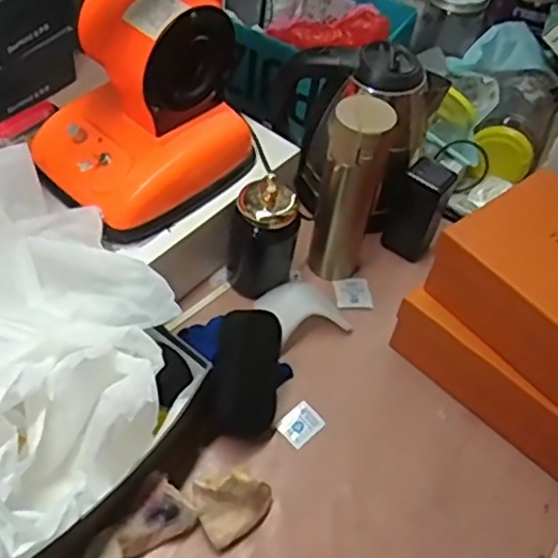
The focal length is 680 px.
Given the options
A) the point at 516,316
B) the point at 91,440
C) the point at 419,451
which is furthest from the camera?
the point at 419,451

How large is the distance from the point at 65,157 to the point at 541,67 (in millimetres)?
719

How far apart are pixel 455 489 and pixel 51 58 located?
0.781m

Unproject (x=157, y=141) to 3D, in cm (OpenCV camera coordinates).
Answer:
(-12.9, -14.6, 71.0)

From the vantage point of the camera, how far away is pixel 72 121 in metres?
0.726

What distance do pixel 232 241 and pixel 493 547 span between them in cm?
43.1

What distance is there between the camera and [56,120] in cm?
72.8

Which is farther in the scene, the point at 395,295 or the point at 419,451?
the point at 395,295

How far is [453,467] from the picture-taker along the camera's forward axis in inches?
28.06

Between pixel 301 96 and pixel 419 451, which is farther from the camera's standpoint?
pixel 301 96

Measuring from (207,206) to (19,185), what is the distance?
210 millimetres

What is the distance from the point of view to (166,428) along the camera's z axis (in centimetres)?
64.6

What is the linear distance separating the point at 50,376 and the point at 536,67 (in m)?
0.835

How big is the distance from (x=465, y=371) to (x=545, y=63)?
0.554 m

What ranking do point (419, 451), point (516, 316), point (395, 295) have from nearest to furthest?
point (516, 316) < point (419, 451) < point (395, 295)

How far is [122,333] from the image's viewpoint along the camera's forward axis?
0.641 m

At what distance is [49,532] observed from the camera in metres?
0.502

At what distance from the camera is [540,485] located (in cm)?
71.0

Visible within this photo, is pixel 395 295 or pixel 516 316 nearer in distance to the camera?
pixel 516 316

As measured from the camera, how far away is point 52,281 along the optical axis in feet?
2.186

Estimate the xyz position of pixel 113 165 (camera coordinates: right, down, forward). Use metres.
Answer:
(-0.172, -0.118, 0.697)

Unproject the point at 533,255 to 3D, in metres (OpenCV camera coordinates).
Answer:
(0.241, -0.023, 0.650)

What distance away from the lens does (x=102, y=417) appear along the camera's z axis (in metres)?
0.568
